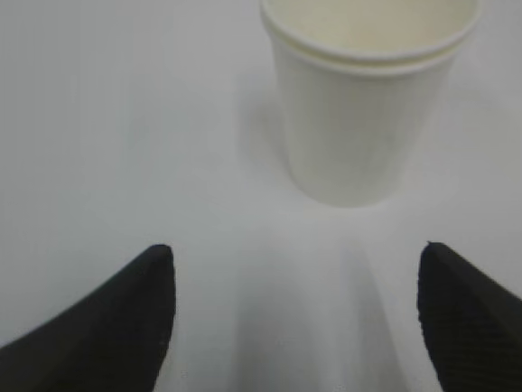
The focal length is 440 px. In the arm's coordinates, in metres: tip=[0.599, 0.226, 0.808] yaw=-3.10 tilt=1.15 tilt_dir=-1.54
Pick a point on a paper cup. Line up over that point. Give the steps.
Paper cup: at (368, 80)
Where the gripper would land: (293, 354)
Offset right in the picture: about 0.020 m
Offset up in the picture: about 0.044 m
Picture right, in the arm's axes = (cos(yaw), sin(yaw)) = (cos(-3.10), sin(-3.10)) = (-0.999, -0.042)
Picture up, in the arm's axes = (-sin(yaw), cos(yaw)) = (0.042, -0.999)
Move = offset right * picture right + offset up * picture up = 0.020 * (-0.999, -0.042) + 0.044 * (0.042, -0.999) = (-0.018, -0.045) m
Target = tip + move = (0.599, 0.226) + (-0.018, -0.045) = (0.581, 0.181) m
Length of the move = sqrt((-0.018)^2 + (-0.045)^2) = 0.048 m
Already lined up (within 0.02 m)? 0.048 >= 0.02, so no
